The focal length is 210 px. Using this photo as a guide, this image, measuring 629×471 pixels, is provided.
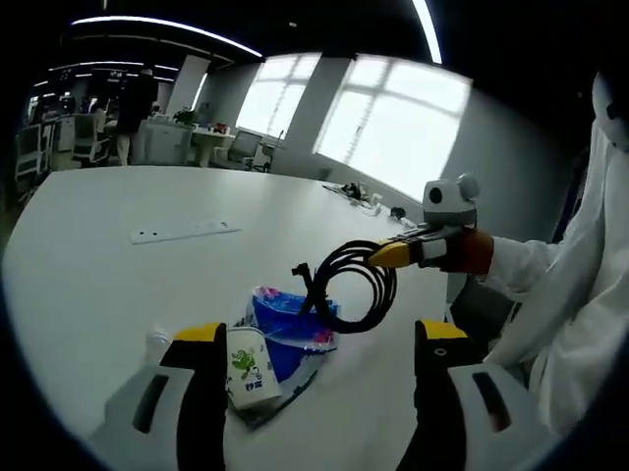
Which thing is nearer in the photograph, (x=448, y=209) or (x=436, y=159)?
(x=448, y=209)

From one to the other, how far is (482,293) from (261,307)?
3.614ft

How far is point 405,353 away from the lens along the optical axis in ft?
1.07

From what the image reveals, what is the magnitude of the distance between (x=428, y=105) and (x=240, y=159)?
2.63 meters

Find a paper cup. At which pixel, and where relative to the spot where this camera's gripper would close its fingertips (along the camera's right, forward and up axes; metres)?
(251,367), offset (-0.064, 0.036, -0.079)

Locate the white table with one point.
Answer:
[98,285]

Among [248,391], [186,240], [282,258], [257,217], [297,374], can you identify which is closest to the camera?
[248,391]

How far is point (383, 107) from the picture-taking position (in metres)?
2.21

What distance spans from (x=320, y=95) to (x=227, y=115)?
2779 millimetres

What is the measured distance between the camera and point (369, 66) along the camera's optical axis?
2.19 meters

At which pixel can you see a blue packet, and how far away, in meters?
[292,328], 0.275 meters

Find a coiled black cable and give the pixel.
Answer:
(346,283)

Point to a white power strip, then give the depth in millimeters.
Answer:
(184, 231), 409 millimeters

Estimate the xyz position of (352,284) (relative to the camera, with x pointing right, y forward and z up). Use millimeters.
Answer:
(77, 495, -126)

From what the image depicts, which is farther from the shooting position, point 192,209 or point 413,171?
point 413,171

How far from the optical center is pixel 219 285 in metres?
0.32

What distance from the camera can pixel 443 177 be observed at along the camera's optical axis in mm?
1899

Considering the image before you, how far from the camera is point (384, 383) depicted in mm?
254

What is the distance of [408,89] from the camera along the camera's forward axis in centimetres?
197.0

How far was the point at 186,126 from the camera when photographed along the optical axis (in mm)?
1147

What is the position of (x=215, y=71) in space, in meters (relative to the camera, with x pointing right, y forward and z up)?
(-3.198, 4.217, 4.931)

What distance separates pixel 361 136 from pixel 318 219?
2082 millimetres
